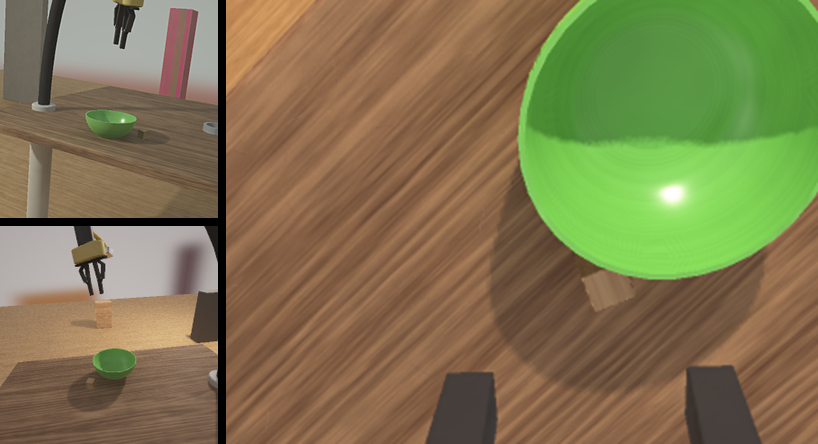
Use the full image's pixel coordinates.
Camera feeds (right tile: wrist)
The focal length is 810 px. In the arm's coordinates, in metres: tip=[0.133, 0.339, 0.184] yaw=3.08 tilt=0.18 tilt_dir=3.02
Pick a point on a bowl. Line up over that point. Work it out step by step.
Bowl: at (681, 117)
Where the gripper would land: (481, 36)
Gap right in the picture ~ 0.105 m
Gap up in the picture ~ -0.053 m
Picture right, in the arm's axes = (cos(yaw), sin(yaw)) = (cos(3.08), sin(3.08)) = (-0.998, 0.062)
Picture up, in the arm's axes = (-sin(yaw), cos(yaw)) = (-0.062, -0.998)
Move = gap right * picture right + gap up * picture up = 0.105 * (-0.998, 0.062) + (-0.053) * (-0.062, -0.998) = (-0.102, 0.059) m
Target = tip + move = (0.133, 0.339) + (-0.102, 0.059) = (0.031, 0.398) m
Distance to move = sqrt((-0.102)**2 + 0.059**2) = 0.118 m
Lined up already (within 0.02 m)? 0.118 >= 0.02, so no
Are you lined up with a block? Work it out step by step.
Block: at (603, 285)
Where the gripper would land: (481, 36)
Gap right in the picture ~ 0.055 m
Gap up in the picture ~ -0.140 m
Picture right, in the arm's axes = (cos(yaw), sin(yaw)) = (cos(3.08), sin(3.08)) = (-0.998, 0.062)
Picture up, in the arm's axes = (-sin(yaw), cos(yaw)) = (-0.062, -0.998)
Move = gap right * picture right + gap up * picture up = 0.055 * (-0.998, 0.062) + (-0.140) * (-0.062, -0.998) = (-0.046, 0.143) m
Target = tip + move = (0.133, 0.339) + (-0.046, 0.143) = (0.087, 0.482) m
Distance to move = sqrt((-0.046)**2 + 0.143**2) = 0.150 m
Lined up (within 0.02 m)? 0.150 >= 0.02, so no
